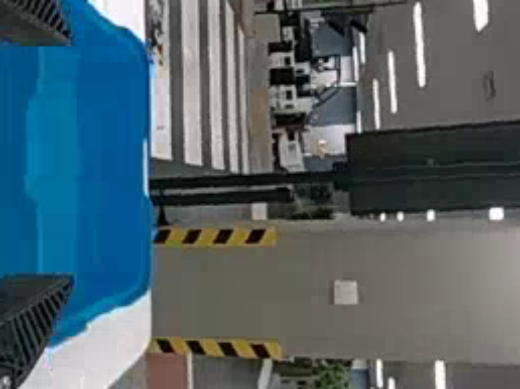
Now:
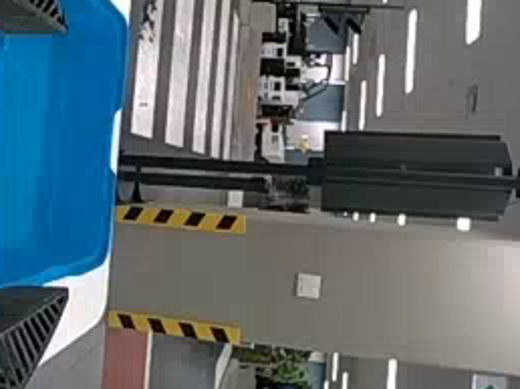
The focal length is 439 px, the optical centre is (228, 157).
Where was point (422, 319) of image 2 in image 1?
[467, 316]
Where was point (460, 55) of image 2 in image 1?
[471, 43]
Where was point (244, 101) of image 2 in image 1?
[258, 113]
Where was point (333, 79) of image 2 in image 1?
[344, 81]
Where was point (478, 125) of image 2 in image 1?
[500, 111]
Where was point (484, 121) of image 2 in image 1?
[506, 107]
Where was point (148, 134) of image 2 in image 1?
[167, 156]
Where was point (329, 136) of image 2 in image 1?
[350, 139]
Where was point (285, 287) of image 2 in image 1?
[321, 296]
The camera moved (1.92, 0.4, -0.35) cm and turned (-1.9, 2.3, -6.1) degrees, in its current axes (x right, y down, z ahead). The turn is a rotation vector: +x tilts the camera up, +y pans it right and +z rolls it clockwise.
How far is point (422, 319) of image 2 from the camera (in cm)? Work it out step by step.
In image 1: (467, 316)
Lens distortion: small
Without the rotation = (467, 316) rotated by (1.9, -2.3, 6.1) degrees = (425, 319)
Shift in x = 425 - 422 = 3 px, too small to triangulate
Depth by eye: about 233.6 cm
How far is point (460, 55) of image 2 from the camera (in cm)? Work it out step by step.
In image 1: (471, 43)
Lens distortion: small
Without the rotation = (471, 43) rotated by (1.9, -2.3, 6.1) degrees = (462, 55)
Shift in x = 462 - 460 = 2 px, too small to triangulate
Depth by eye: about 470.0 cm
